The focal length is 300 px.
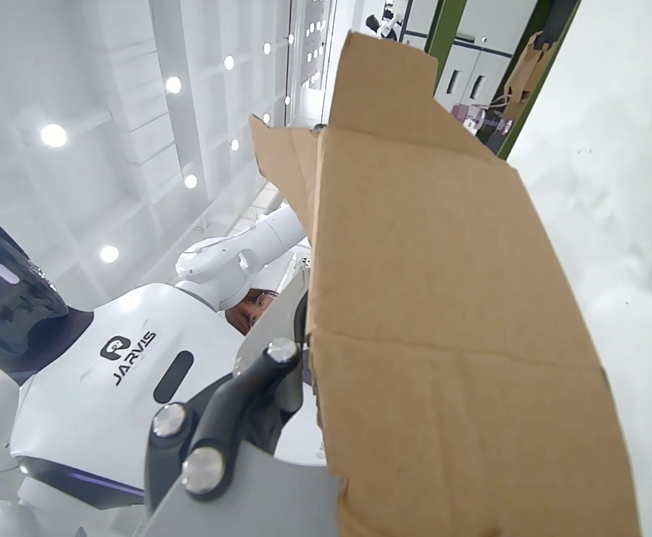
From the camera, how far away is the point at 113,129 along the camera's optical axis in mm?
3959

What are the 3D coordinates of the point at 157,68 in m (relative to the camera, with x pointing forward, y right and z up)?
(4.183, -2.535, 2.999)

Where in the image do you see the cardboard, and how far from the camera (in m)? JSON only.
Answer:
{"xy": [436, 337], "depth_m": 0.065}

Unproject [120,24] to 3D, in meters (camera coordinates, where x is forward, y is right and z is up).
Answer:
(3.500, -2.671, 3.170)

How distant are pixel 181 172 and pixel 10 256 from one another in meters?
5.38

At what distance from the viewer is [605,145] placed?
0.31 metres

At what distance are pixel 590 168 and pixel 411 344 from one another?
42.0 centimetres

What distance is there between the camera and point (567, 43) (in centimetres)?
40.1

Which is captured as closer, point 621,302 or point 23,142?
point 621,302

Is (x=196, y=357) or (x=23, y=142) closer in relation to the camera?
(x=196, y=357)

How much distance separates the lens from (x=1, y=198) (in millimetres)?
3015

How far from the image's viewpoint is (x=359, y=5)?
5654 millimetres

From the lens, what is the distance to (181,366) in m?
0.38

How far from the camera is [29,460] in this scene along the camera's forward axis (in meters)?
0.30

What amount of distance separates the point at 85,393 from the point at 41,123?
15.025 feet

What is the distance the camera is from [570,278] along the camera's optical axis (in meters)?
0.33

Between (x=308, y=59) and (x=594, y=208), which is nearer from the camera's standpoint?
(x=594, y=208)

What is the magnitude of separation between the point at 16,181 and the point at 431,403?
4798 mm
